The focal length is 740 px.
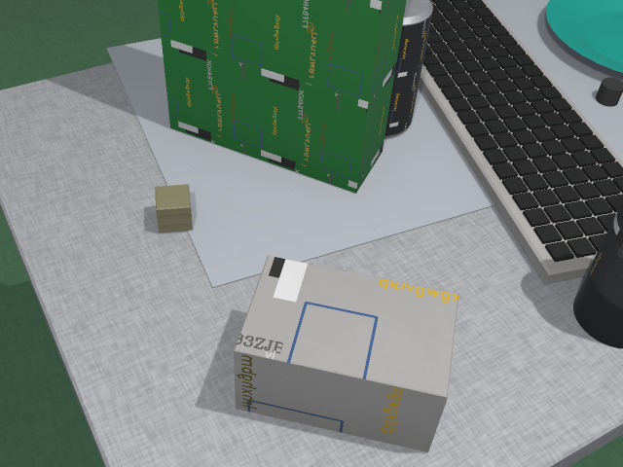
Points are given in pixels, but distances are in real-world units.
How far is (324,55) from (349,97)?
3.7 centimetres

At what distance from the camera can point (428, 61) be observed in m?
0.739

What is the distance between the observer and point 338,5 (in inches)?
20.22

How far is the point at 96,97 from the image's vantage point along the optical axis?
2.295ft

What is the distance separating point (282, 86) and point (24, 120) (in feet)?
0.830

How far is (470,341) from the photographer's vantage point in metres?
0.527

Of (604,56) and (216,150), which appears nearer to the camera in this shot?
(216,150)

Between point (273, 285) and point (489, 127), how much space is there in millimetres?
303

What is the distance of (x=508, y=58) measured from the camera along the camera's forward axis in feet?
2.464

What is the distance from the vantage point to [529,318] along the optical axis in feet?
1.786

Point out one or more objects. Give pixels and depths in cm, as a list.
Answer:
- block (173, 208): 56.5 cm
- cap (609, 91): 72.1 cm
- keyboard (522, 138): 66.2 cm
- box (347, 352): 43.5 cm

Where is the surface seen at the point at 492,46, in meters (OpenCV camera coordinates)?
(0.187, -0.194, 0.768)

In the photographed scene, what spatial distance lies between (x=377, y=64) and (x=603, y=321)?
243 millimetres

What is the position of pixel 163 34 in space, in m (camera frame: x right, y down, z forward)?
(-0.120, -0.161, 0.600)

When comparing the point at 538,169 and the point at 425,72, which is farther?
the point at 425,72

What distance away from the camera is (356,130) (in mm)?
580

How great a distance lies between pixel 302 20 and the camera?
0.535 metres

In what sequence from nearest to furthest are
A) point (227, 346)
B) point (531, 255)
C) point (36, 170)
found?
point (227, 346) < point (531, 255) < point (36, 170)
